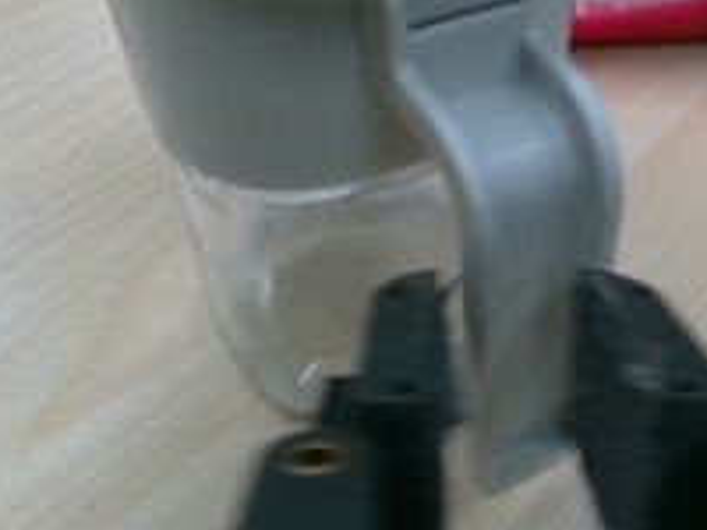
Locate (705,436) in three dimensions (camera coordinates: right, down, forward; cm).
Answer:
(3.5, 1.7, 7.1)

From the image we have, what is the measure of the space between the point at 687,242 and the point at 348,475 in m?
0.163

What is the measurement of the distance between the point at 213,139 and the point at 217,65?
1.1 cm

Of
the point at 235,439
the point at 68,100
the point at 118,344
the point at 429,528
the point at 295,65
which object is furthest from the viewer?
the point at 68,100

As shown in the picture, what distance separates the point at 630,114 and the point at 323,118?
16.1cm

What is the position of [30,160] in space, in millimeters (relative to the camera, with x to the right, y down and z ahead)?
(-94, -31, 238)

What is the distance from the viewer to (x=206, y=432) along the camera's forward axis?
6.64 inches

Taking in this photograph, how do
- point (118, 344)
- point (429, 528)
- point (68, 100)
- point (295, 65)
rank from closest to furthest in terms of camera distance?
point (429, 528) → point (295, 65) → point (118, 344) → point (68, 100)

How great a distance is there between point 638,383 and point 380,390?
26 mm

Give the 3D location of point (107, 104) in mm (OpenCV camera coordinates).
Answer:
(-78, -51, 257)

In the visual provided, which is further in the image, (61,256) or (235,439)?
(61,256)

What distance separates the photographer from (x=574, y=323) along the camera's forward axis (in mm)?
101

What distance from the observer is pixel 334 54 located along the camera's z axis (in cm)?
9.3

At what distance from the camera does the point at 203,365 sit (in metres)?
0.181

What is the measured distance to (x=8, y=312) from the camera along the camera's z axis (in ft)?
0.644

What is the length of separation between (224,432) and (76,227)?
81 millimetres

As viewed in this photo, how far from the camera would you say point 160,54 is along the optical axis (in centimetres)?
12.0

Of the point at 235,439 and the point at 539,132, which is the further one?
the point at 235,439

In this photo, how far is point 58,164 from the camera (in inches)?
9.27

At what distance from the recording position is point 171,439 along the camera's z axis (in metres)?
0.168

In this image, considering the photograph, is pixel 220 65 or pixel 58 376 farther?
pixel 58 376

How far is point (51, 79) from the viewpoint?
0.877 ft

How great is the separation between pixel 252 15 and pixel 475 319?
1.83 inches
